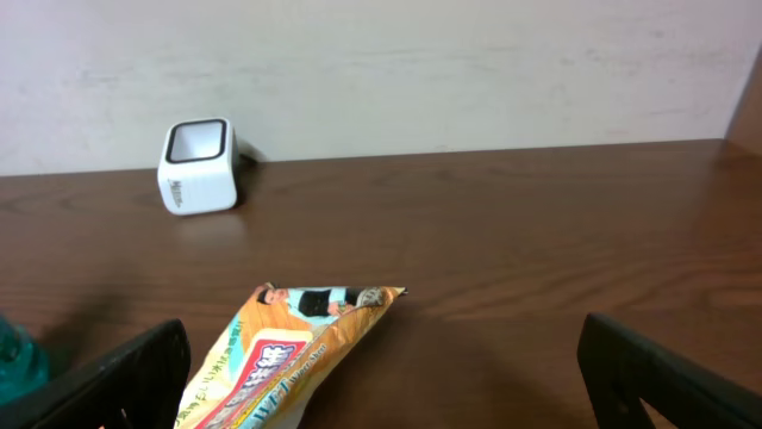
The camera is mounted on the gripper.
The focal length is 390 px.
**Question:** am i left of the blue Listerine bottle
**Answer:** no

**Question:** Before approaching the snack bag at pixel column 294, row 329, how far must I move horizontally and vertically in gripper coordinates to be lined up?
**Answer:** 2.2 inches to the left, 4.0 inches down

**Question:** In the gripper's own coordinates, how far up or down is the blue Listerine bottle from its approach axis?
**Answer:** 4.9 inches down

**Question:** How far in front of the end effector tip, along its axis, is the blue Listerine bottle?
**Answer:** around 4.8 inches

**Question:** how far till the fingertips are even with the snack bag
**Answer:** around 4.9 inches

